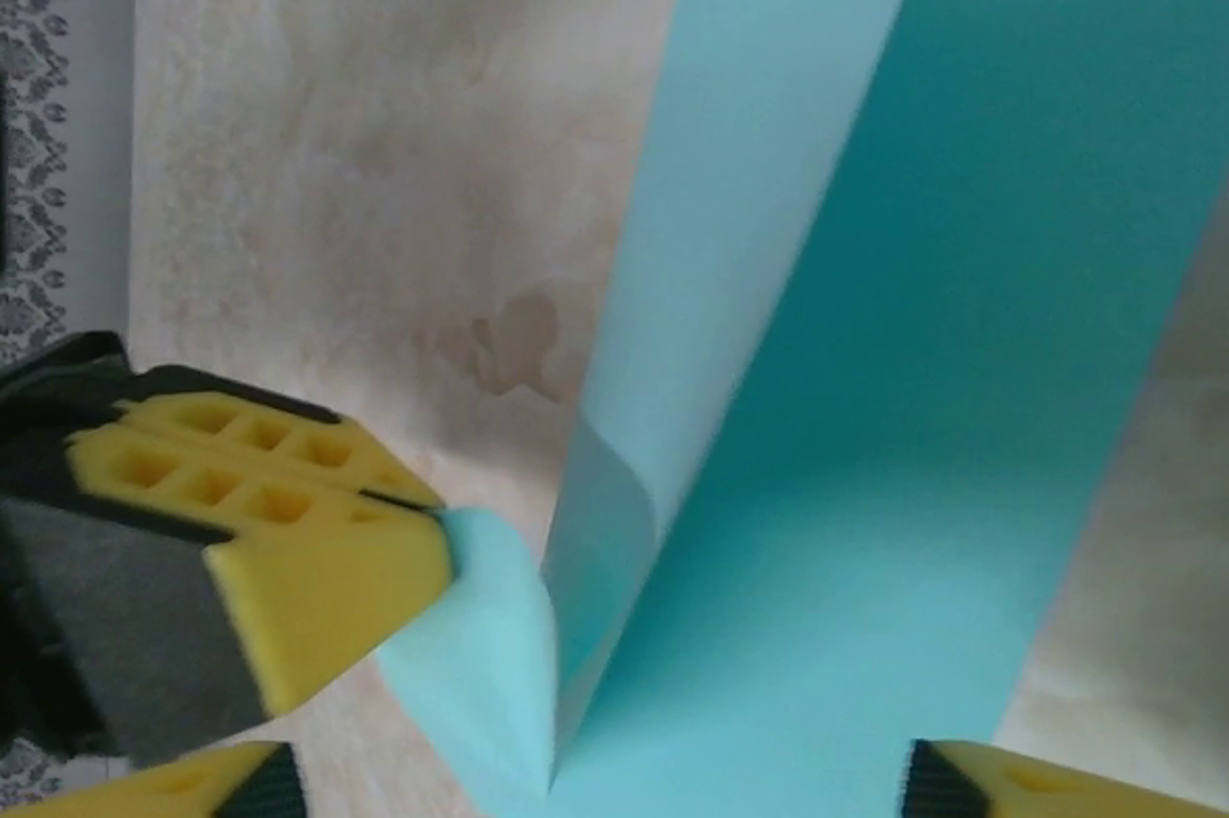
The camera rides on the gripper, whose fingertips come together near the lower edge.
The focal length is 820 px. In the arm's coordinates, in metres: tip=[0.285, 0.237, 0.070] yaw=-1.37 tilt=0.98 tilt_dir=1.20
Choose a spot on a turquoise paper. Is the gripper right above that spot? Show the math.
Turquoise paper: at (854, 583)
Spot straight below the gripper: (896, 696)
Error right in the picture ≈ -0.008 m
Error up in the picture ≈ 0.017 m
Picture right, in the arm's axes = (cos(yaw), sin(yaw)) = (cos(-1.37), sin(-1.37)) = (0.199, -0.980)
Picture up, in the arm's axes = (-sin(yaw), cos(yaw)) = (0.980, 0.199)
Move = error right · picture right + error up · picture up = -0.008 · (0.199, -0.980) + 0.017 · (0.980, 0.199) = (0.015, 0.011) m
Goal = tip + move = (0.285, 0.237) + (0.015, 0.011) = (0.300, 0.248) m
Length of the move = √(0.015² + 0.011²) = 0.019 m
Lined up (within 0.02 m)? 0.019 < 0.02, so yes
